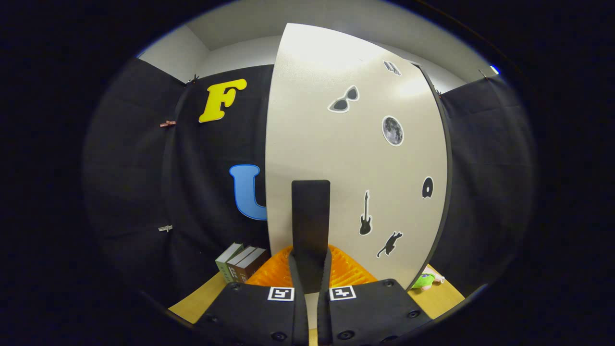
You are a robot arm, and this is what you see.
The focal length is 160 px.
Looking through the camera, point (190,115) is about 64.8 centimeters away.
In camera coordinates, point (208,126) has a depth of 65.8 centimeters.
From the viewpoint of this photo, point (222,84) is 65.5 centimeters away.
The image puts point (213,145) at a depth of 66.2 centimeters.
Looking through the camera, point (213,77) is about 65.1 centimeters away.
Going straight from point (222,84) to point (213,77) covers 15.9 centimeters.
